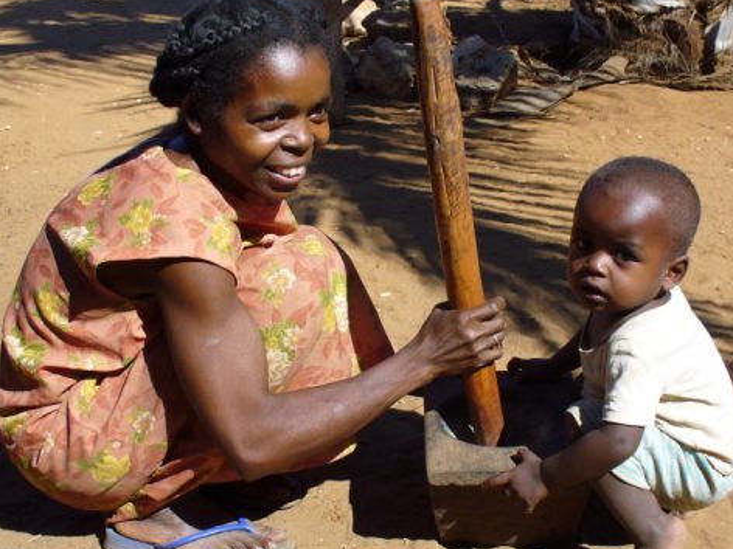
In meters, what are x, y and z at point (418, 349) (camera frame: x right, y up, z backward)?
(0.11, -0.16, -2.42)

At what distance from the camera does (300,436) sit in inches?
92.1

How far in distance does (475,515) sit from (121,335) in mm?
905

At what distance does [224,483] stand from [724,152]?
3.57m

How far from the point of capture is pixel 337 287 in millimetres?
2713

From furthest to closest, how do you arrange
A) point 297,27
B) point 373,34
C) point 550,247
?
point 373,34
point 550,247
point 297,27

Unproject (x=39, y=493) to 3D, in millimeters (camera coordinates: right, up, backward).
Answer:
(-879, -591, -2984)

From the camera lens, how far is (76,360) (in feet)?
8.29

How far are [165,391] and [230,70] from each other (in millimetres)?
736

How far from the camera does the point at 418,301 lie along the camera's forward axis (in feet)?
12.7

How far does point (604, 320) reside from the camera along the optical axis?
8.25 feet

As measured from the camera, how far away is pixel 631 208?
231cm

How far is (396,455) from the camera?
3.08 m

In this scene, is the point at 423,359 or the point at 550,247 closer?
the point at 423,359

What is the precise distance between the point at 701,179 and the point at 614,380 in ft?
9.83

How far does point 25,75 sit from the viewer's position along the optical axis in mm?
7023

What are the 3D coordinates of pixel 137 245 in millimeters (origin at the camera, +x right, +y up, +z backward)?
(-474, 60, -2295)

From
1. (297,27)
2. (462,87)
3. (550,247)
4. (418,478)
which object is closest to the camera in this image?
(297,27)

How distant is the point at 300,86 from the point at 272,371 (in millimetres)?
674

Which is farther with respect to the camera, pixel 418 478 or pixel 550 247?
pixel 550 247

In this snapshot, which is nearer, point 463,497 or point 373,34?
point 463,497

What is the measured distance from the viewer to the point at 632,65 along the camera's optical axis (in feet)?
22.6

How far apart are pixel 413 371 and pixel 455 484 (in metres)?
0.27
